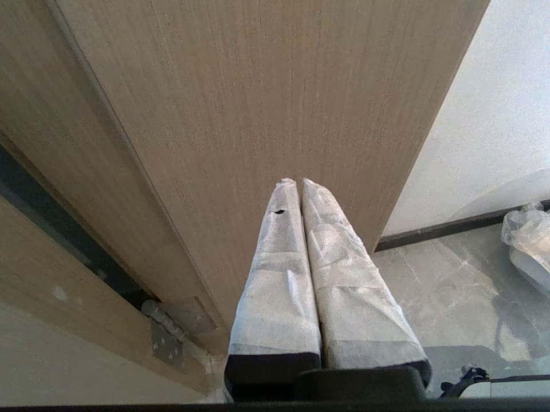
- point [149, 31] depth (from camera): 5.9 in.
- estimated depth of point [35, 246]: 9.3 in.
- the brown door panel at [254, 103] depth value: 7.5 in.
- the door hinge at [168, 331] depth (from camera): 19.9 in.
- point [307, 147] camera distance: 9.0 in.
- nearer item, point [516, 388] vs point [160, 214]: Point [160, 214].
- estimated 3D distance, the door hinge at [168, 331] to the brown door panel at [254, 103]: 16.0 in.
